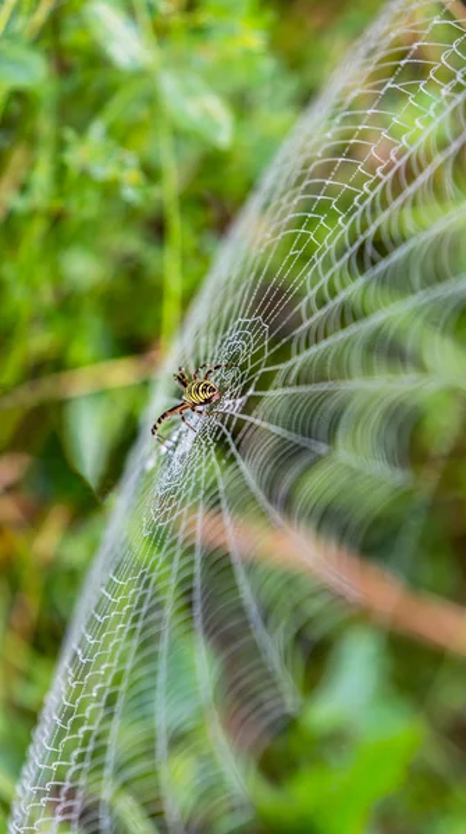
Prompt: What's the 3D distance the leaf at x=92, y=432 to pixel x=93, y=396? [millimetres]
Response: Somewhere around 22 mm.

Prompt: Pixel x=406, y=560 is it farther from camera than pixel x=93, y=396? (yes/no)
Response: Yes

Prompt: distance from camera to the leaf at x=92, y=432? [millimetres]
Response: The leaf at x=92, y=432 sits about 627 mm away.

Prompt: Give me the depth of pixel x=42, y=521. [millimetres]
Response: Around 669 mm.

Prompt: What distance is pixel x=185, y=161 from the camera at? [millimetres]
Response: Around 654 mm.

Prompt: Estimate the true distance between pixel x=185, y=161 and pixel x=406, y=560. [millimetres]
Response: It's about 275 mm.

